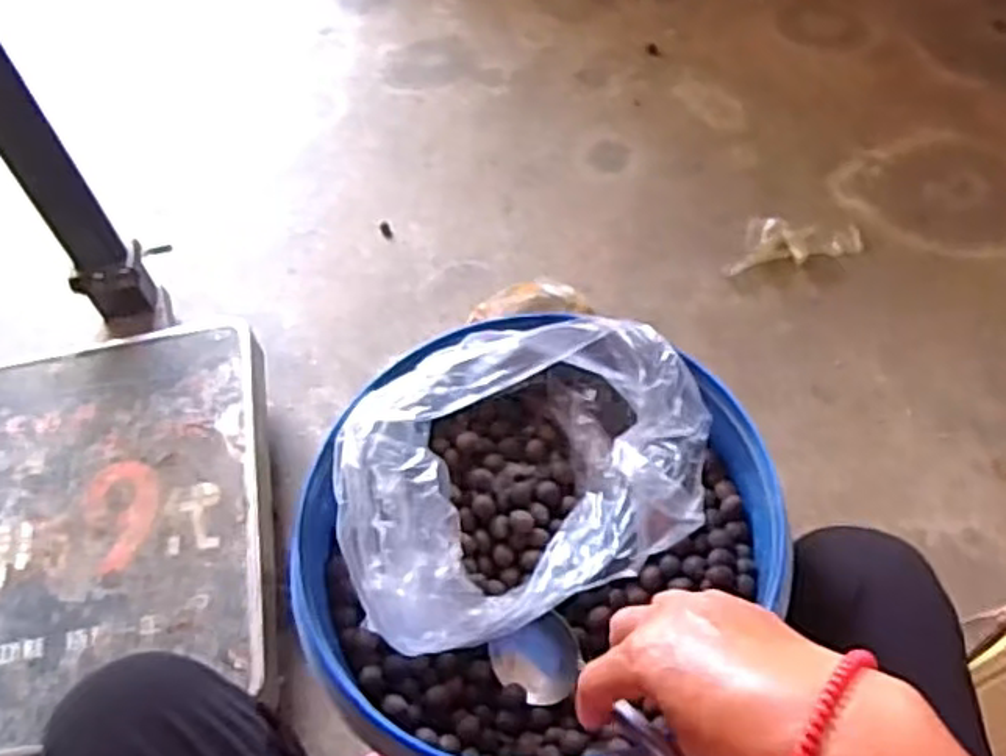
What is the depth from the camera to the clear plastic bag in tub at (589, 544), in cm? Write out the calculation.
Opposite edges: (332, 485), (702, 485)
True size parallel to the image plane ≈ 19.9 cm
Apparent size = 702 − 332 = 370 px
Focal length ≈ 910 px
Distance = focal length × true size / apparent size = 910 × 19.9 / 370 = 48.9 cm
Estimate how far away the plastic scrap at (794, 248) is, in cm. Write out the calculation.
Opposite edges: (724, 269), (864, 246)
True size parallel to the image plane ≈ 17.1 cm
Apparent size = √((864 − 724)² + (269 − 246)²) = 142 px
Distance = focal length × true size / apparent size = 910 × 17.1 / 142 = 109.6 cm
